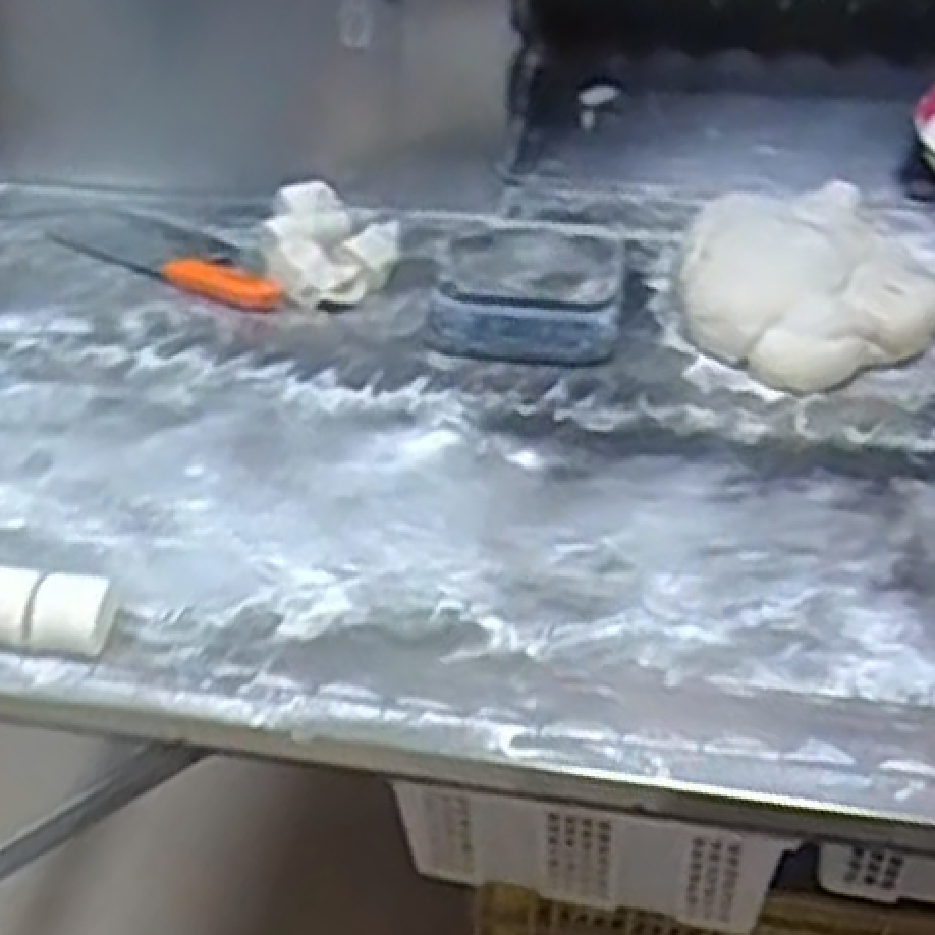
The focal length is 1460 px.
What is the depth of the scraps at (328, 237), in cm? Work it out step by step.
Opposite edges: (263, 244), (400, 244)
True span ≈ 12.6 cm
Span in the image = 400 - 263 = 137 px
Distance from the camera = focal length × true span / span in the image = 1460 × 12.6 / 137 = 134.3 cm
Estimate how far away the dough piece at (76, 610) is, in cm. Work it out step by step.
Opposite edges: (29, 614), (115, 614)
True span ≈ 5.4 cm
Span in the image = 115 - 29 = 86 px
Distance from the camera = focal length × true span / span in the image = 1460 × 5.4 / 86 = 91.7 cm
